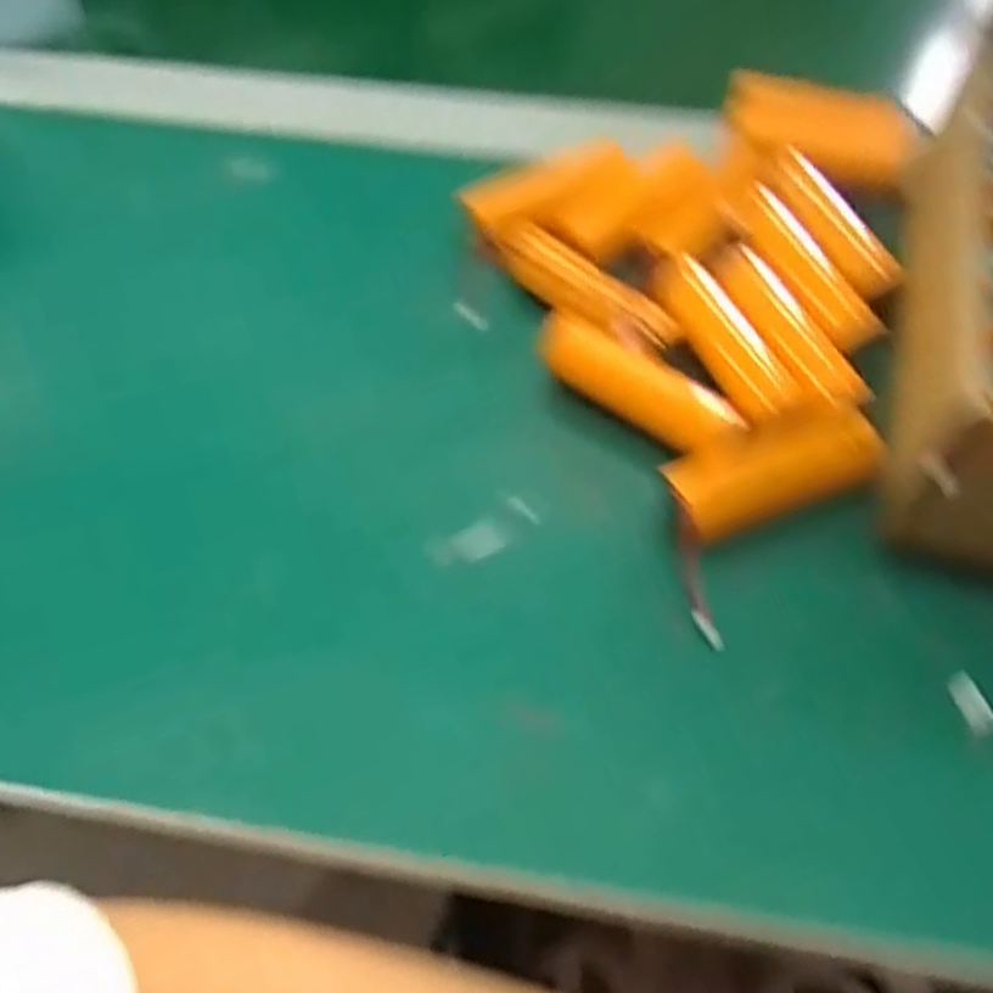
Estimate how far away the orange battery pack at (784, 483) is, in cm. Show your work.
Edges: (678, 508), (875, 429)
Real size: about 7.0 cm
Size in the image = sqrt((875 - 678)^2 + (508 - 429)^2) = 212 px
Focal length: about 970 px
Depth = focal length * real size / size in the image = 970 * 7.0 / 212 = 32.0 cm
